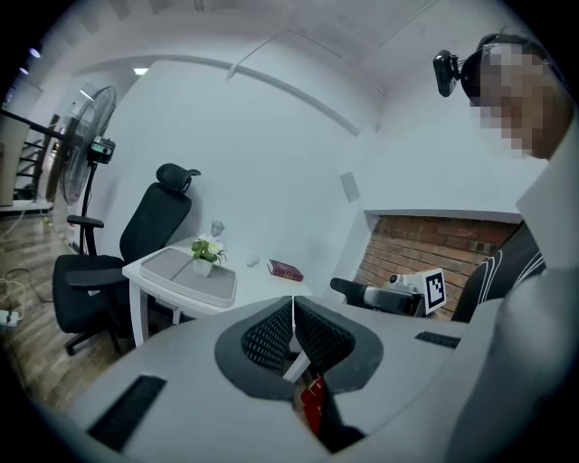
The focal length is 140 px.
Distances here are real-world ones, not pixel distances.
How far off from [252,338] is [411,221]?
103.1cm

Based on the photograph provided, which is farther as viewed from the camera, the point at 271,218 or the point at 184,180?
the point at 271,218

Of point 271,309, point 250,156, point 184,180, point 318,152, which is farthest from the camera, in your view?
point 318,152

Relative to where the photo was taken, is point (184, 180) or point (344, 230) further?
point (344, 230)

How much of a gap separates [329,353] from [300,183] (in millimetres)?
1001

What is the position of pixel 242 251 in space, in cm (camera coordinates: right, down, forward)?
(-33.0, 14.5, 90.3)

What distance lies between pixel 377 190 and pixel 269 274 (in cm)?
94.8

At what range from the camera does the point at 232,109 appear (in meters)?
0.769

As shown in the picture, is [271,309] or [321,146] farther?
[321,146]

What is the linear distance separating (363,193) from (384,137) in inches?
24.39

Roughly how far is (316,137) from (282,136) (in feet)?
0.913

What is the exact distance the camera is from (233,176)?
2.762ft

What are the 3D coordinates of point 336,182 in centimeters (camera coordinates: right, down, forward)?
(37.6, -39.8, 105.0)

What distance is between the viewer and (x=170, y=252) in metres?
0.435

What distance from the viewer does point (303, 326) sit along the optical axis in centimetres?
8.9

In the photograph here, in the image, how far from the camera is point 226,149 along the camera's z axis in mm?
805

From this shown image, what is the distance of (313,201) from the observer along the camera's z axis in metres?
1.008

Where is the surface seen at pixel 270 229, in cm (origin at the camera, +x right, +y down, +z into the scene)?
(-14.0, -1.1, 94.2)

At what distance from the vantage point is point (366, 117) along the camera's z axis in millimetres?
1024

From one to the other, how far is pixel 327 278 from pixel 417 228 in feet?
2.337

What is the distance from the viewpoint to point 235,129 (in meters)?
0.799

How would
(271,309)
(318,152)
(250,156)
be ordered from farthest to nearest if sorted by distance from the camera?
(318,152) > (250,156) > (271,309)

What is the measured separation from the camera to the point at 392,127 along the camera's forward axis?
2.894ft
